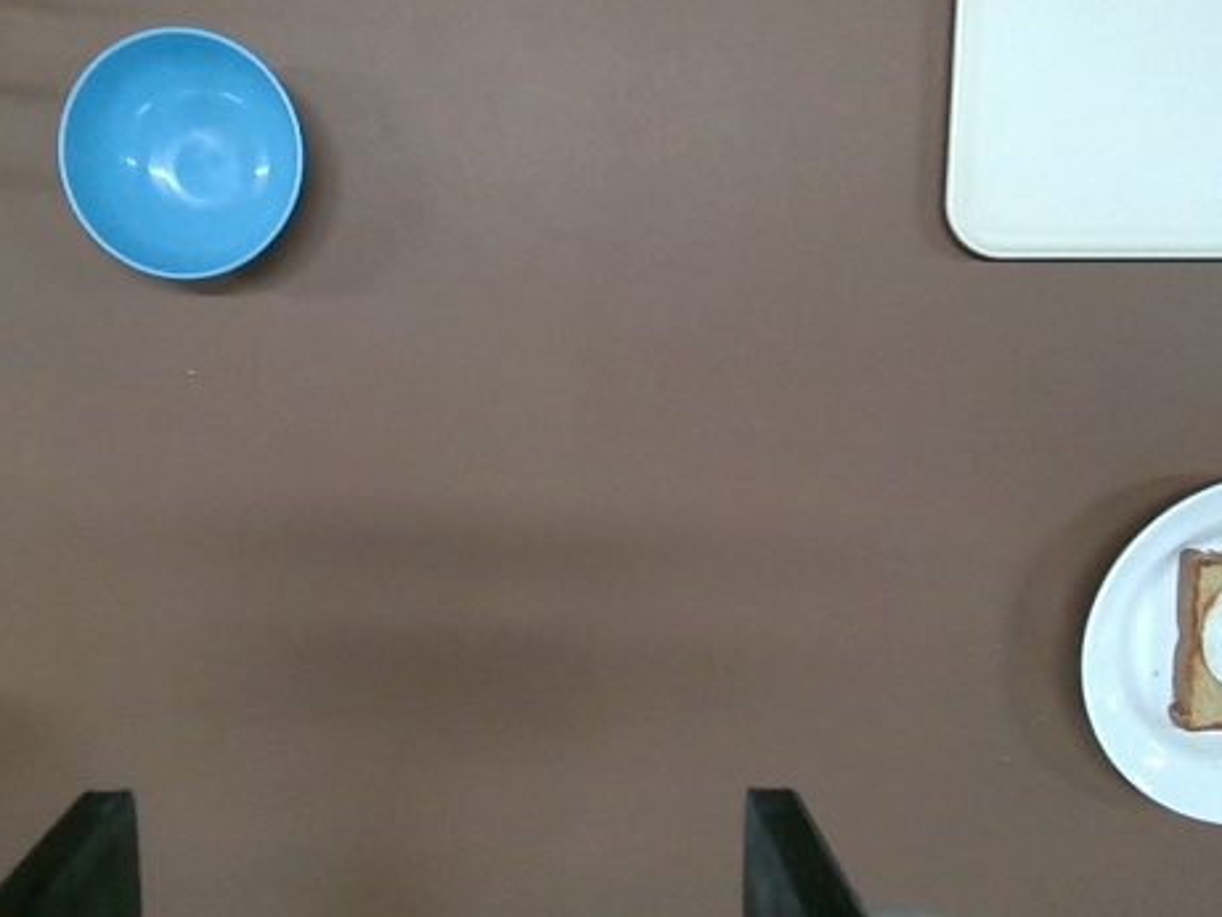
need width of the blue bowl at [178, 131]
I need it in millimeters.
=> ~132 mm
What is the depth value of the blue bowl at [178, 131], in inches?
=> ~23.4 in
